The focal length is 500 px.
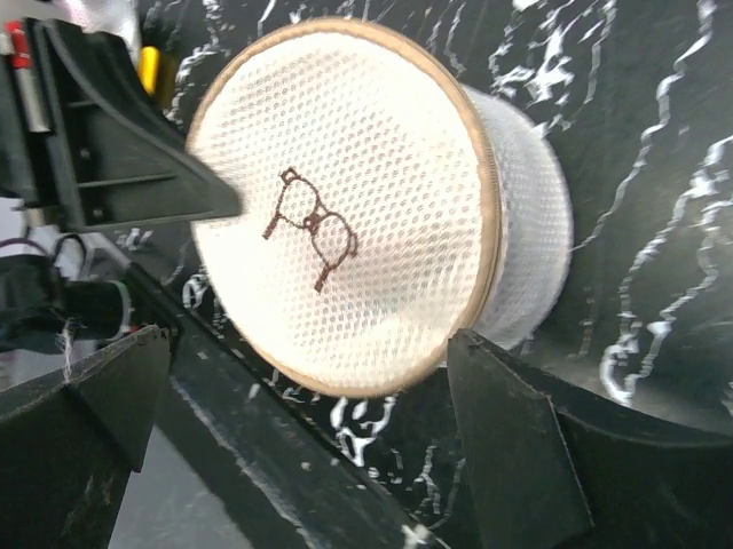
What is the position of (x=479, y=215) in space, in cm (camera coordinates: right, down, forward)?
(4.0, -2.1, 18.2)

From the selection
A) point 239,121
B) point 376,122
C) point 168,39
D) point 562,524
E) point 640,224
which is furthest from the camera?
point 168,39

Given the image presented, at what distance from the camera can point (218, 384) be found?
43.8 cm

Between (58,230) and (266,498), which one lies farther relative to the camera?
(266,498)

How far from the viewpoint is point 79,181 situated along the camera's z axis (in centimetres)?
23.2

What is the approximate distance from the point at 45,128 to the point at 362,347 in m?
0.180

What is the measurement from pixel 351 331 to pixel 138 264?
1.278 feet

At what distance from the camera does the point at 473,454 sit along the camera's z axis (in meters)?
0.124

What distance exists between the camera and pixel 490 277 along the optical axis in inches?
7.35

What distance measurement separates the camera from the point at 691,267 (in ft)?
0.803

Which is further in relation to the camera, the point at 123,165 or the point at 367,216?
the point at 123,165

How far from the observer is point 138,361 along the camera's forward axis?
12.0 centimetres

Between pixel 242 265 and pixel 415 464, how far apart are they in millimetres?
174

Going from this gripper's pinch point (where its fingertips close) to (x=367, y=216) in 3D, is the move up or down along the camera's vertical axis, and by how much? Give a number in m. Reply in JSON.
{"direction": "up", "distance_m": 0.044}

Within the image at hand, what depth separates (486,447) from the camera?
0.378ft

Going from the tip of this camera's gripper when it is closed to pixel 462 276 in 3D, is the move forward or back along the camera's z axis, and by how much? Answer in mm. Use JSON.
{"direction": "forward", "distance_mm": 43}

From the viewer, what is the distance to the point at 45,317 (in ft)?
1.374

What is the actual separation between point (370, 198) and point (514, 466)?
5.31 inches

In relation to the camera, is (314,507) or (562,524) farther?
(314,507)

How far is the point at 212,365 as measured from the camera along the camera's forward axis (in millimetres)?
444

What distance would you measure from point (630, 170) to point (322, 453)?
0.892 ft

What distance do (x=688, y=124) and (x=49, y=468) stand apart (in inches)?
11.32

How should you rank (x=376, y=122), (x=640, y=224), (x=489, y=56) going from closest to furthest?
(x=376, y=122) → (x=640, y=224) → (x=489, y=56)

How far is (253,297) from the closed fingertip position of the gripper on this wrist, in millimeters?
109

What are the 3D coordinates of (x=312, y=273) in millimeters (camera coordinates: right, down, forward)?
(-26, 0, 232)

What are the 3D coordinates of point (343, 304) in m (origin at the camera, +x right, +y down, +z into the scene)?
(-0.011, 0.014, 0.225)

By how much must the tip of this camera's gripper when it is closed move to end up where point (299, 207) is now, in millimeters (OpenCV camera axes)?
(-13, -50, 82)
